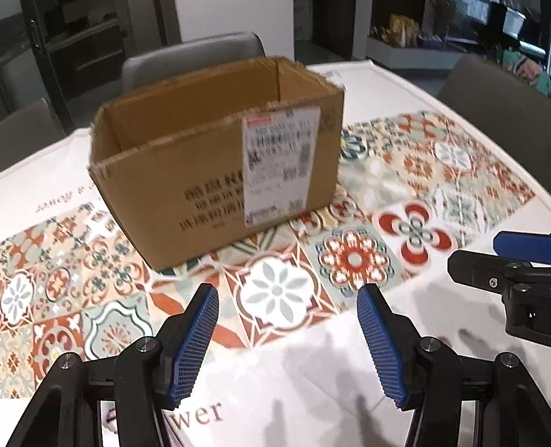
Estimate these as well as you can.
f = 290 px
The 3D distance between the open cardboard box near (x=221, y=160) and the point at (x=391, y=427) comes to 27.2 centimetres.
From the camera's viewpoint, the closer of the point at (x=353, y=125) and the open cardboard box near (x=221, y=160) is the open cardboard box near (x=221, y=160).
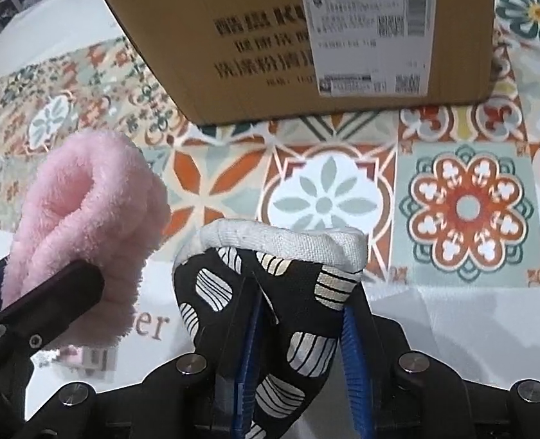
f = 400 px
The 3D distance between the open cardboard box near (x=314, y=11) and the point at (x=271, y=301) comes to 16.2 centimetres.
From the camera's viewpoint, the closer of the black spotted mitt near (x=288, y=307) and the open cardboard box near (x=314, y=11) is the black spotted mitt.
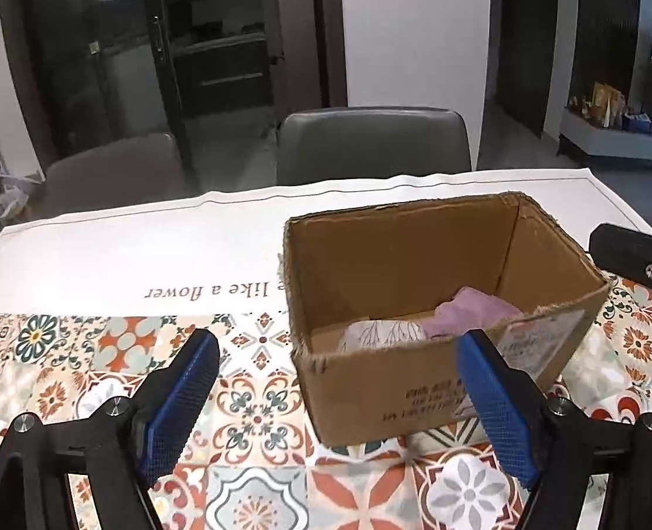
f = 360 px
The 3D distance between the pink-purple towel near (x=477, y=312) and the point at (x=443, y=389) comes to 12.8 centimetres.
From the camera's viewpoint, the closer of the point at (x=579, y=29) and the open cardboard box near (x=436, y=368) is the open cardboard box near (x=436, y=368).
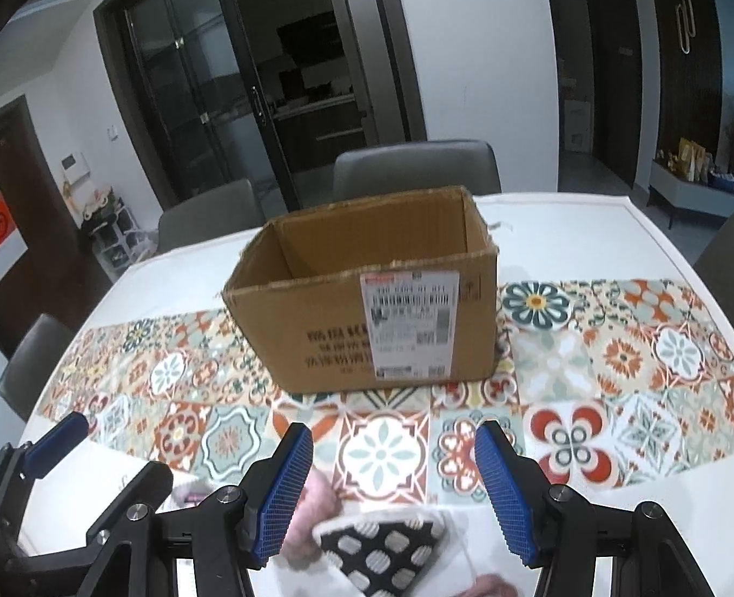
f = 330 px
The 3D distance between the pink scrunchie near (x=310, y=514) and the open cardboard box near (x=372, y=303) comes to 17.1 centimetres.
